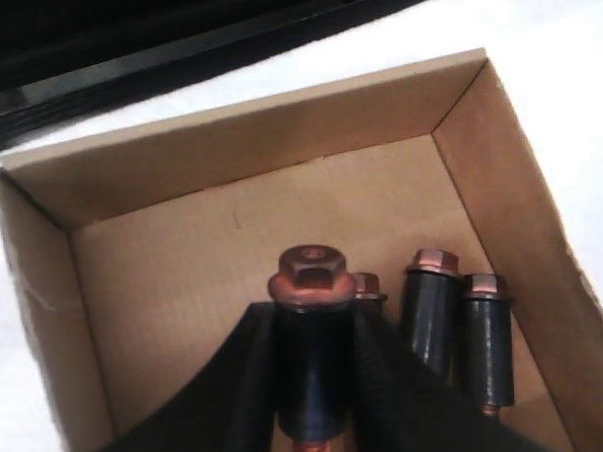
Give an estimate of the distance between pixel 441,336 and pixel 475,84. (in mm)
Close to 87 millimetres.
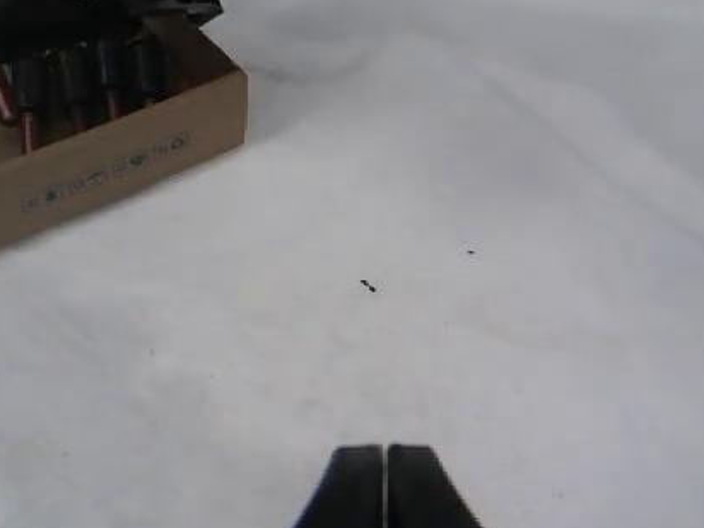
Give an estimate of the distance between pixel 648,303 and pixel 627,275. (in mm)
Close to 18 millimetres.
